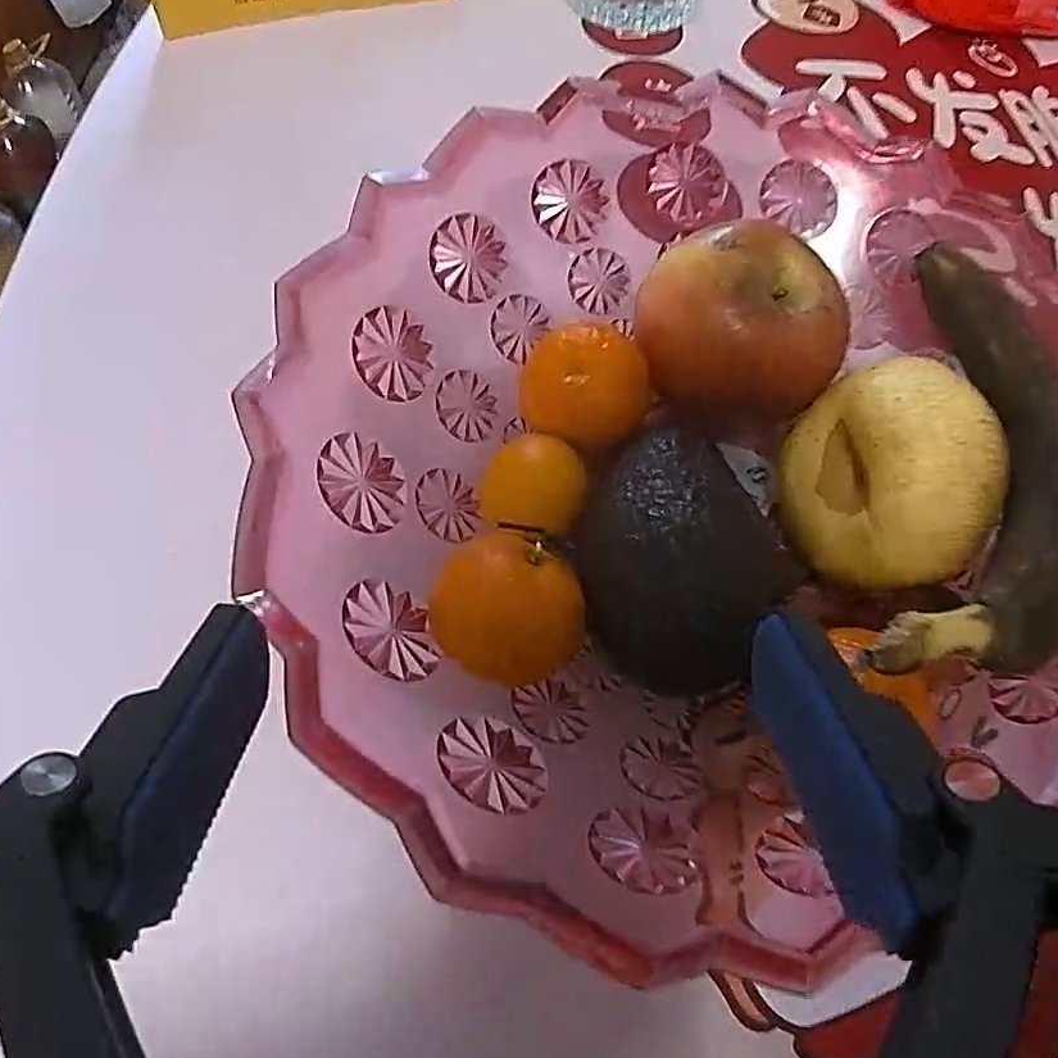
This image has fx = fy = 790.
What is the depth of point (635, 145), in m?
0.266
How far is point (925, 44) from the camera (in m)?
0.393
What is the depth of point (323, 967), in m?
0.186
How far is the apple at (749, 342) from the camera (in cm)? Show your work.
Physical span ≈ 6.2 cm
Edge pixels: (704, 230), (782, 421)
Span in the image = √((782 - 704)² + (421 - 230)²) = 206 px
Depth = focal length · physical span / span in the image = 790 · 6.2 / 206 = 23.8 cm
